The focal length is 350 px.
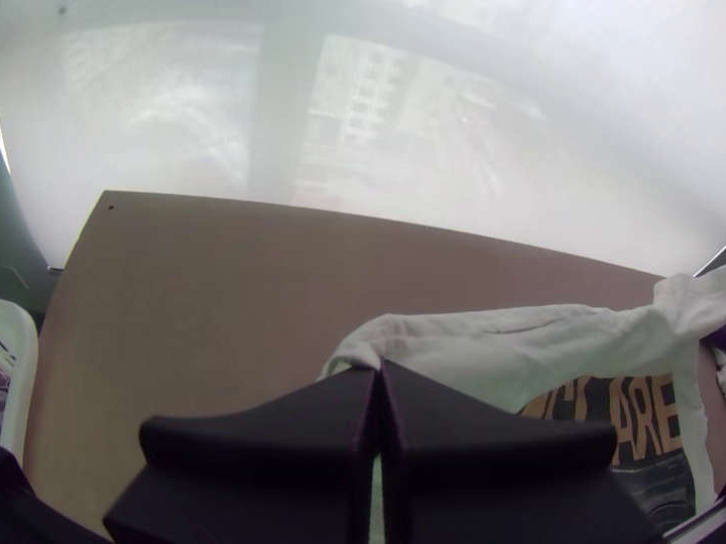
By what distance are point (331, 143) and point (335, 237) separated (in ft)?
0.621

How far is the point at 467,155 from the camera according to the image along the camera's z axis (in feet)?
1.610

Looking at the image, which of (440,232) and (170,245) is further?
(440,232)

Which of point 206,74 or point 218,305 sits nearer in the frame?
point 218,305

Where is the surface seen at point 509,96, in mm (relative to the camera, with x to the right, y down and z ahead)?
(206, -253, 419)

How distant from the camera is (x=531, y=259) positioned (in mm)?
406

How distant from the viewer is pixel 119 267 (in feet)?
0.842

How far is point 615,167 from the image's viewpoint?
0.517m

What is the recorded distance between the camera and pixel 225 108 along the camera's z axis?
39.8 centimetres

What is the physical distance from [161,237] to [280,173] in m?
0.238

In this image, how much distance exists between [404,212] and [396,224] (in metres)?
0.198

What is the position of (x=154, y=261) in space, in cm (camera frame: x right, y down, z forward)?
(-18.6, -1.0, 27.1)

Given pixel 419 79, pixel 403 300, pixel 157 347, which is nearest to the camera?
pixel 157 347

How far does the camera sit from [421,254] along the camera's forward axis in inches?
14.04

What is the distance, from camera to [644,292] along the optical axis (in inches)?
17.79

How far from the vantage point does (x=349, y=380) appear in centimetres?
8.3

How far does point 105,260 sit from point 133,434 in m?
0.162
